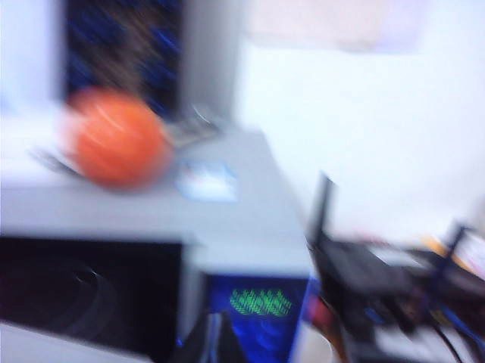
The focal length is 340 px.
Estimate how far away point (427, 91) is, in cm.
62.4
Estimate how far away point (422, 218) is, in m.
0.744
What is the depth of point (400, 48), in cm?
58.8
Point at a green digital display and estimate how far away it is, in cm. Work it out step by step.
Pixel: (248, 302)
Edges: (230, 302), (291, 302)
Apparent span = 291 - 230 = 61 px
Actual span: about 4.1 cm
Distance = focal length * actual span / apparent span = 340 * 4.1 / 61 = 22.9 cm
